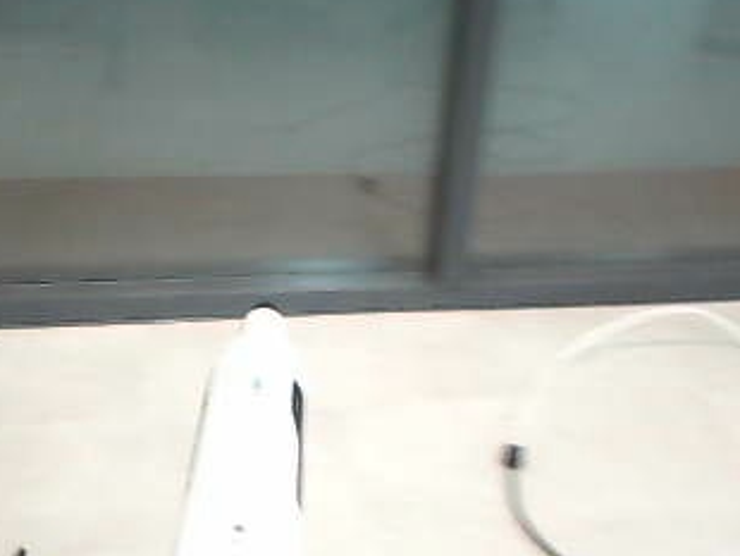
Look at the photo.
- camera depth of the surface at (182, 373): 1.8m
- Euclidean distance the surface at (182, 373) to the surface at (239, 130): 0.4m
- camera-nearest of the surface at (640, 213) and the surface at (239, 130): The surface at (239, 130)
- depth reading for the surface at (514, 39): 1.9m
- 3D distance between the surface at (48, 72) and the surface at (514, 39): 0.8m
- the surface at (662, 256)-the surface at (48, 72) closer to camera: The surface at (48, 72)
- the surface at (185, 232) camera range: 1.9m
